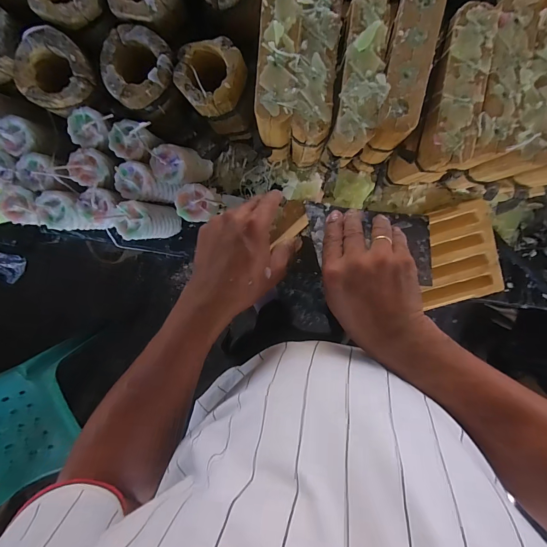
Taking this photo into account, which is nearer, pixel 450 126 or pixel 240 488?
pixel 240 488

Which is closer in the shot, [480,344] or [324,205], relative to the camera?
[324,205]

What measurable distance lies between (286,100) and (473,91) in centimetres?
20.5

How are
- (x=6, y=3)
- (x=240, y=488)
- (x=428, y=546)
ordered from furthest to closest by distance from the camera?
1. (x=6, y=3)
2. (x=240, y=488)
3. (x=428, y=546)

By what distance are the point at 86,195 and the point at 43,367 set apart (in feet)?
3.114

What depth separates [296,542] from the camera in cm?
17.0

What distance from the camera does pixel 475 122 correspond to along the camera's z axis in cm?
36.4

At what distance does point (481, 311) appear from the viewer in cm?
127.3

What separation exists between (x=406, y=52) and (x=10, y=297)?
1.786m

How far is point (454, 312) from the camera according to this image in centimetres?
135.5

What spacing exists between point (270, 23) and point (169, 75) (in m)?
0.149

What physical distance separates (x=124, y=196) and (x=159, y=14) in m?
0.234

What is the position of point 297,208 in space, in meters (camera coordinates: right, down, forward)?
(0.028, -0.076, 0.383)

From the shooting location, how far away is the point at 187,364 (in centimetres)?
31.1

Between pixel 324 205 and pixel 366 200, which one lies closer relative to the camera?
pixel 324 205

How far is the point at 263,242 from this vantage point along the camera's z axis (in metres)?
0.319

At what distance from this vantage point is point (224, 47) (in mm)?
420

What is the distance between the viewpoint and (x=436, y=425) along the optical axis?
0.252m

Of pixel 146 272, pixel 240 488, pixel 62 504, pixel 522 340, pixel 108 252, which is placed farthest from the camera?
pixel 146 272

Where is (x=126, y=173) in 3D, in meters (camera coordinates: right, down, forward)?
(-0.204, -0.139, 0.456)

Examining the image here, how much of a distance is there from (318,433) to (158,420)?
17.2 cm

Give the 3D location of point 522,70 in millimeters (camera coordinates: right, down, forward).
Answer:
(272, -221, 359)

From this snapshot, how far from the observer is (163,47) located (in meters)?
0.421
